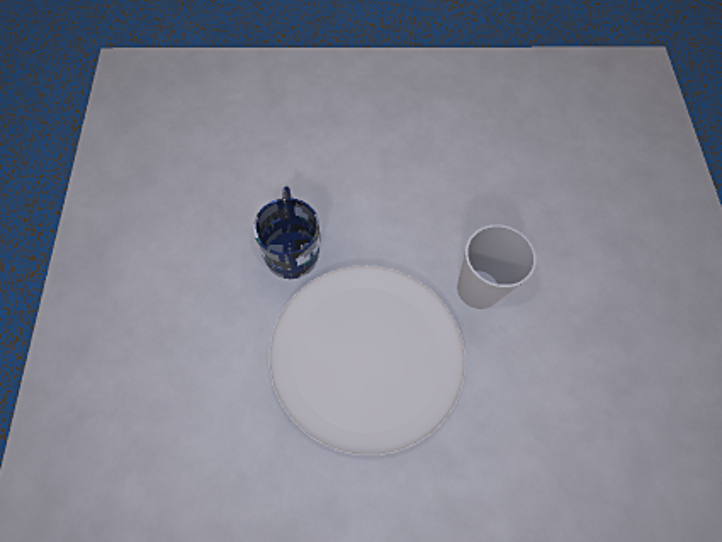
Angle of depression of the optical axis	64°
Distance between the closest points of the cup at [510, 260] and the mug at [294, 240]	7.6 inches
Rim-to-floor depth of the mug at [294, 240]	3.1 inches
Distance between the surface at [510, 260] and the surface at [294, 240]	12.2 inches
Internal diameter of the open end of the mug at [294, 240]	3.2 inches
